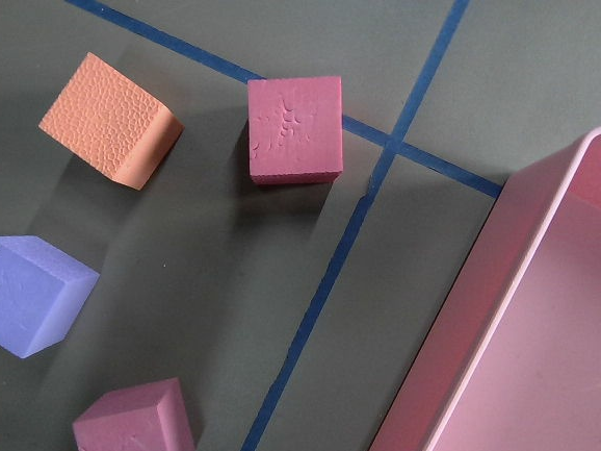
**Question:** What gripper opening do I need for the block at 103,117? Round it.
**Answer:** 3 inches

